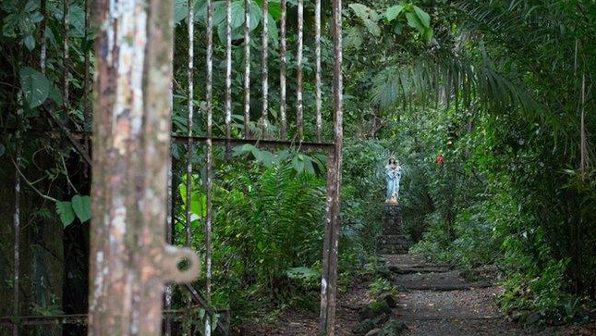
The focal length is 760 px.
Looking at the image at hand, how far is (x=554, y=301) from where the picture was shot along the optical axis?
8.11 meters

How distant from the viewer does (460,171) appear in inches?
614

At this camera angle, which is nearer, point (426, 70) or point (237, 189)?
point (426, 70)

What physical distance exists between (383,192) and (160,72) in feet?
59.2

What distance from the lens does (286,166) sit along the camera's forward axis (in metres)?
7.82

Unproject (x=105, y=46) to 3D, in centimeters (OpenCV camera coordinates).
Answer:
(-48, -30, 193)

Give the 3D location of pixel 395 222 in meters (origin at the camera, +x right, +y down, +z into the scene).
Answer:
(2.56, 1.42, 19.85)

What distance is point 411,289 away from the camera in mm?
11688

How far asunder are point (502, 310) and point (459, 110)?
3988 mm

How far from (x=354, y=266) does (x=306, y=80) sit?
208 inches

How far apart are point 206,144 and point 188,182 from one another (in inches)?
10.2

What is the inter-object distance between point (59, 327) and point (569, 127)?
4.97 metres

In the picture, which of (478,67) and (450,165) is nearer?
(478,67)

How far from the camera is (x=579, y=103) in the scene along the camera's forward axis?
679 cm

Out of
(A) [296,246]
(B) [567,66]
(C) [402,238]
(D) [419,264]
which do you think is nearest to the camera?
(B) [567,66]

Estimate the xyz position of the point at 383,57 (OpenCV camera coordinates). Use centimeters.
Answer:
(104, -134, 933)

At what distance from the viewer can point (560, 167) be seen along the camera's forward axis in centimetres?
834

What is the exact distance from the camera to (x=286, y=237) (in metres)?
8.58

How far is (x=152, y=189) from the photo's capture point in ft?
5.65

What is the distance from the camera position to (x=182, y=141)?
415 cm

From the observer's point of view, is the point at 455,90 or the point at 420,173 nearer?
the point at 455,90

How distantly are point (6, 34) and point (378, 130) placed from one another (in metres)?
17.8

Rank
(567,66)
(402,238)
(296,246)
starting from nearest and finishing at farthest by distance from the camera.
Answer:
(567,66) → (296,246) → (402,238)
